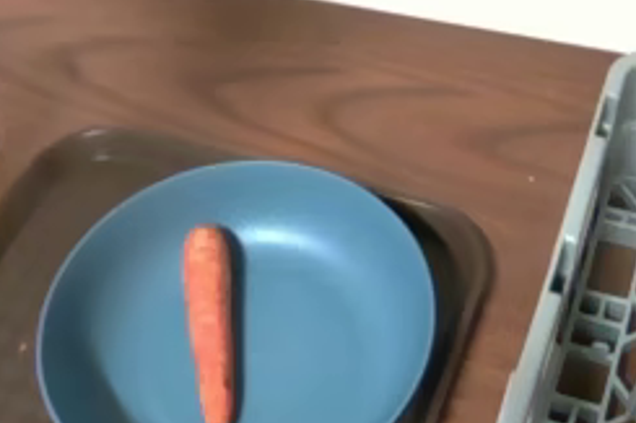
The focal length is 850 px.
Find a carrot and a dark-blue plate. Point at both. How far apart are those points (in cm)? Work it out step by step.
Carrot: at (206, 268), depth ~ 47.1 cm
Dark-blue plate: at (333, 281), depth ~ 48.7 cm
Offset across the image ~ 7.1 cm
Depth offset = 48.7 - 47.1 = 1.6 cm
Total distance = sqrt(offset across the image**2 + depth offset**2) = sqrt(7.1**2 + 1.6**2) = 7.3 cm
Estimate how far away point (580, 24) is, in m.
0.569
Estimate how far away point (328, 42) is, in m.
0.599
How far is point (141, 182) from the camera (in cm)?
53.9
